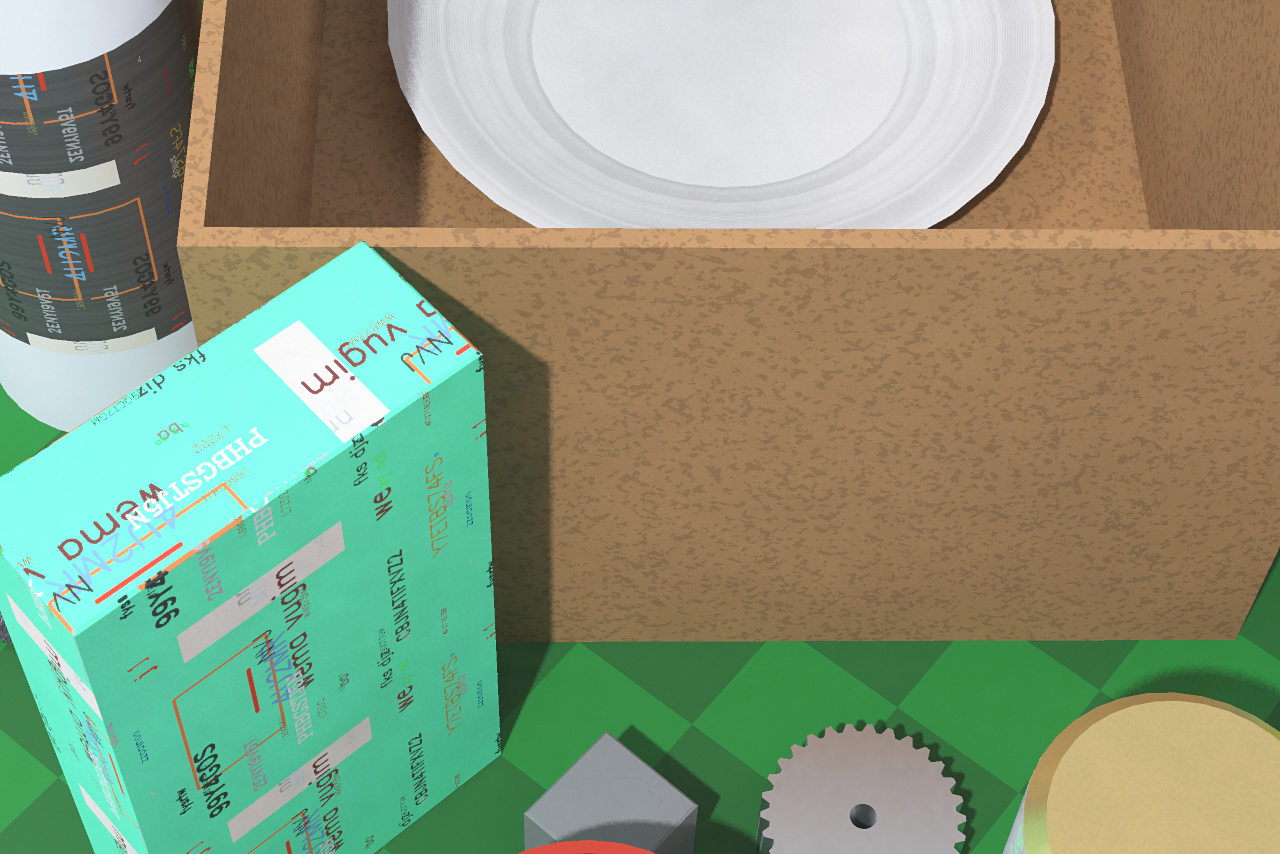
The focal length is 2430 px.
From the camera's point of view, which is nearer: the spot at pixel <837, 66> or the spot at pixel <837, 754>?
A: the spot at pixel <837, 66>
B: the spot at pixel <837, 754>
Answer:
B
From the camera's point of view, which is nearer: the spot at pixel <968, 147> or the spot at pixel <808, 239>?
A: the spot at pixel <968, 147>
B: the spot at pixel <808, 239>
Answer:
B
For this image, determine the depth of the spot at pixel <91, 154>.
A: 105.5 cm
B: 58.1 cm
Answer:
B
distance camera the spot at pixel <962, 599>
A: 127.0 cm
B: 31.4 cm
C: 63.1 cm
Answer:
C
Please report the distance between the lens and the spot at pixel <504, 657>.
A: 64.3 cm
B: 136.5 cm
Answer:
A
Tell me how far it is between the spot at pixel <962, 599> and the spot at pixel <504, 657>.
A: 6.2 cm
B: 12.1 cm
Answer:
B
